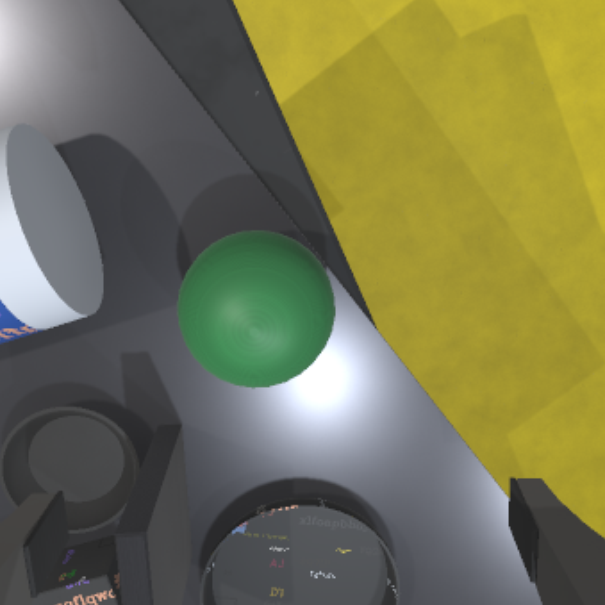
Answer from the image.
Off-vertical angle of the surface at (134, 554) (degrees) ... 90
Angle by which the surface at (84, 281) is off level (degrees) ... 90
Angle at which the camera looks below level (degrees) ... 75
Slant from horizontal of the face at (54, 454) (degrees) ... 0
